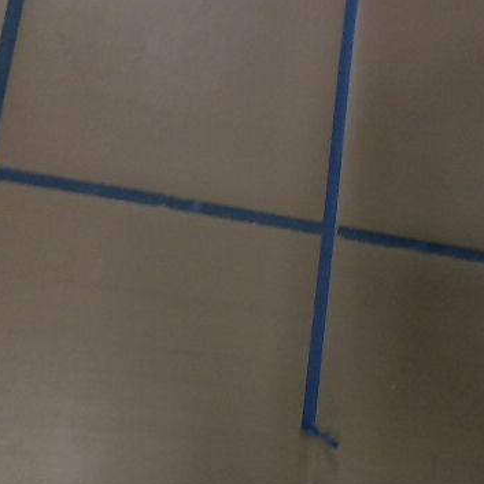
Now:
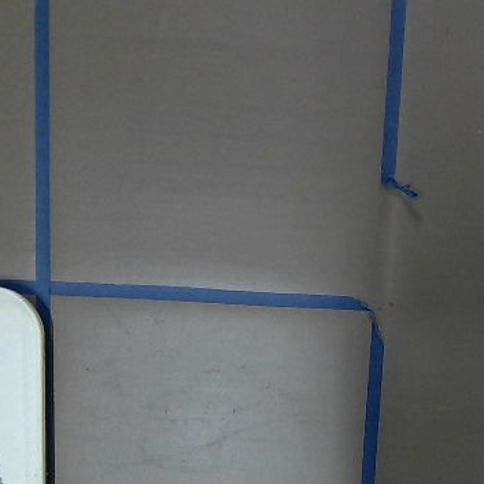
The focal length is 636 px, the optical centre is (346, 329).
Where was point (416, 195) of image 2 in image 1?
[334, 442]
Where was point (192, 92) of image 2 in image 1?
[123, 331]
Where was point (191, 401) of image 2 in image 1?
out of view
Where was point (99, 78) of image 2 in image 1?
[26, 310]
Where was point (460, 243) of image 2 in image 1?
out of view
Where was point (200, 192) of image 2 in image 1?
[119, 429]
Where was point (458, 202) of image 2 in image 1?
[372, 449]
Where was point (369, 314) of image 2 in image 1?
out of view
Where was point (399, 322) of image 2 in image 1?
out of view
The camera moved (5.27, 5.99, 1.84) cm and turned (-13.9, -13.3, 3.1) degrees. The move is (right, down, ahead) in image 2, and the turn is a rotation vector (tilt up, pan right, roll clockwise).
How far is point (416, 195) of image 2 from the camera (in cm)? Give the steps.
Match in image 1: (334, 442)
Lens distortion: small
Without the rotation = (334, 442) rotated by (13.9, 13.3, -3.1) degrees = (486, 283)
Parallax in y = 283 − 195 = 88 px
Pixels from centre = 283 − 329 = -46 px
Depth = (focal length × move down − pixels from centre × move ahead) ÷ parallax = (636 × 5.99 − (-46) × 1.84) ÷ 88 = (3809.64 − (-84.64)) ÷ 88 = 3894.28 ÷ 88 = 44.3 cm
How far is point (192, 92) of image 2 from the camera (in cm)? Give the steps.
Match in image 1: (123, 331)
Lens distortion: small
Without the rotation = (123, 331) rotated by (13.9, 13.3, -3.1) degrees = (272, 185)
Parallax in y = 185 − 92 = 93 px
Pixels from centre = 185 − 329 = -144 px
Depth = (focal length × move down − pixels from centre × move ahead) ÷ parallax = (636 × 5.99 − (-144) × 1.84) ÷ 93 = (3809.64 − (-264.96)) ÷ 93 = 4074.6 ÷ 93 = 43.8 cm
